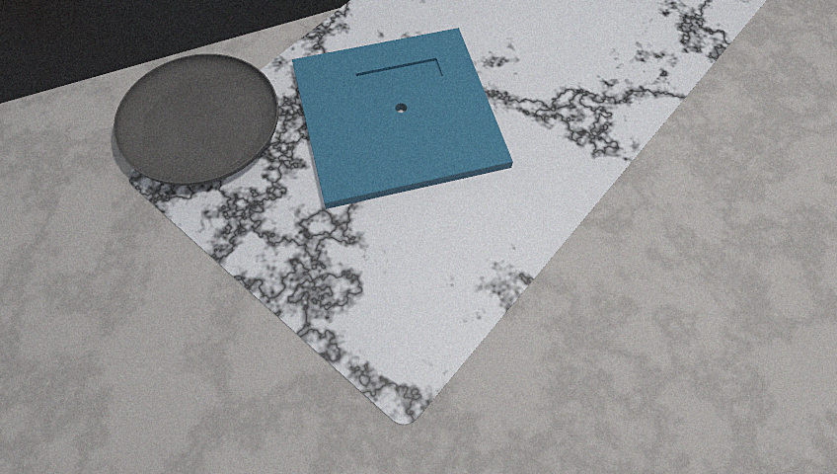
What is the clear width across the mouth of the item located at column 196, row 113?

5.5 inches

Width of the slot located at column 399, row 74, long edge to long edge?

0.9 inches

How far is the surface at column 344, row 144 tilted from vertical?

90 deg

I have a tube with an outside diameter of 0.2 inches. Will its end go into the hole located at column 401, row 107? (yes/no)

Yes

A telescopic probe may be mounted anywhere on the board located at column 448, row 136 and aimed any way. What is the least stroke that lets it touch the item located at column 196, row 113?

0.8 inches

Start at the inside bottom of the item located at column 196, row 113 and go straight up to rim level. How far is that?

0.6 inches

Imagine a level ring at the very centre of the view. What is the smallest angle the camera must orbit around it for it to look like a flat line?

63 deg

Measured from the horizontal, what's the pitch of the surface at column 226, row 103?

0 deg

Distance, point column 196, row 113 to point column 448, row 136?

9.0 inches

